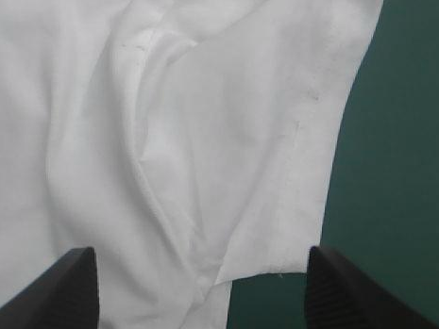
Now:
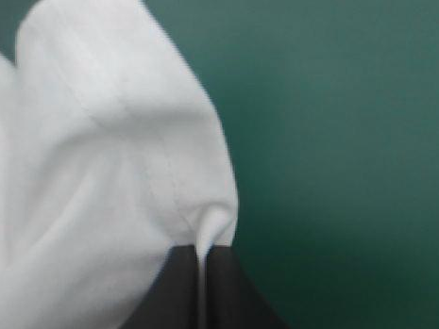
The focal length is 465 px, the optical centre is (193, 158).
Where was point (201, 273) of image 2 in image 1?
on the gripper
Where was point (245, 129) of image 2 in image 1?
[407, 31]
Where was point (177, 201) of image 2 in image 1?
[360, 52]
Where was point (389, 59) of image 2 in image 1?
out of view
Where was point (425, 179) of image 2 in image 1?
out of view
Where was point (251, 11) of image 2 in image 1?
out of view
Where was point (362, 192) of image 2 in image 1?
out of view
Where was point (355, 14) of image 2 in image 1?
out of view
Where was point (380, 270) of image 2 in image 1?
out of view
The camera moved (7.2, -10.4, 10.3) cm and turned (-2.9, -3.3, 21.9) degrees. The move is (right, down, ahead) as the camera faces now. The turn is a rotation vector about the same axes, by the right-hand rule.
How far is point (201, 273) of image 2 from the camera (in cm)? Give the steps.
Same point in image 1: it moves with the camera, so can't triangulate
Estimated depth ~ 10.9 cm
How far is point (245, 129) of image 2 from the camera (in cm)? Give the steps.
Same point in image 1: (407, 31)
Lens distortion: small
Without the rotation = (407, 31) rotated by (2.9, 3.3, -21.9) degrees = (373, -77)
Disparity in y = -77 - 129 = -206 px
Pixels from centre = -77 - 158 = -235 px
Depth = (focal length * move down - pixels from centre * move ahead) / disparity = (465 * (-10.4) - (-235) * 10.3) / (-206) = (-4836 - (-2420.5)) / (-206) = -2415.5 / (-206) = 11.7 cm
